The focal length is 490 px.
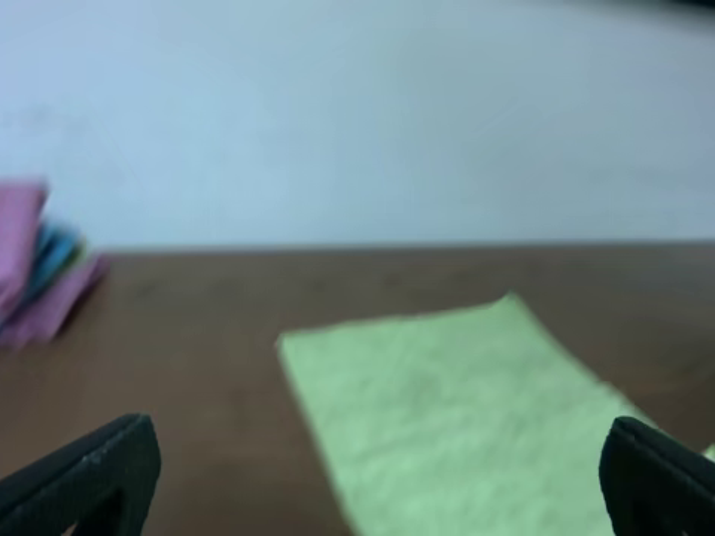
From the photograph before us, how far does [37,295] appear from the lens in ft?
1.481

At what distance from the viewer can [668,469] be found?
72 mm

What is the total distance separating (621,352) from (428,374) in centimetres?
25.3

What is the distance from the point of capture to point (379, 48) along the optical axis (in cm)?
61.2

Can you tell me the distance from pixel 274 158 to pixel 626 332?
0.503 meters

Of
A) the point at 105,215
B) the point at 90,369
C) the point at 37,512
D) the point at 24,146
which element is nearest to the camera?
the point at 37,512

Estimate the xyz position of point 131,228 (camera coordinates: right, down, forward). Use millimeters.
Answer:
(-291, -51, 635)

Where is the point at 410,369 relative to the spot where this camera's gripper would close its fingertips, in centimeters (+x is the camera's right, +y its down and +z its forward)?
(5.0, 6.7, 38.1)

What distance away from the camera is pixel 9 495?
0.064 m

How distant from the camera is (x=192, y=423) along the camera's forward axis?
1.264 ft

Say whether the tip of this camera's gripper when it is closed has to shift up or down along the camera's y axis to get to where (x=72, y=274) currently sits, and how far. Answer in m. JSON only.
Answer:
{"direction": "up", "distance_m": 0.027}

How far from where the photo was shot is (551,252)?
0.782 meters

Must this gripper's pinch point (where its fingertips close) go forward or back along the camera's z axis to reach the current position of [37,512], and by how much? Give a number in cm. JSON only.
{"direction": "back", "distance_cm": 3.0}

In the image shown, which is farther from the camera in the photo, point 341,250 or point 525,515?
point 341,250

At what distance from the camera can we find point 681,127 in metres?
0.796

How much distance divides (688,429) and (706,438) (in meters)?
0.016

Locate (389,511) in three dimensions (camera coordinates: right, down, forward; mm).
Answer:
(23, 172, 339)

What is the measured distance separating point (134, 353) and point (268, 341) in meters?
0.121

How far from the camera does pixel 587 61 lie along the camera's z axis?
0.693m

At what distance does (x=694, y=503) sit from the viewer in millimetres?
66

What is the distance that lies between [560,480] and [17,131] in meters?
0.660

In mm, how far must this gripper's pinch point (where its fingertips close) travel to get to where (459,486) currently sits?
309

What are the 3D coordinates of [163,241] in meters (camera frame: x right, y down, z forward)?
(-0.258, -0.035, 0.653)

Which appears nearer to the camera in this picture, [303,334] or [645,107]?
[303,334]

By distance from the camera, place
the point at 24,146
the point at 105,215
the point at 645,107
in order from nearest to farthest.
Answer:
1. the point at 24,146
2. the point at 105,215
3. the point at 645,107

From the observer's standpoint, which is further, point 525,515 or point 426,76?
point 426,76

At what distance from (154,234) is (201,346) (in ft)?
0.807
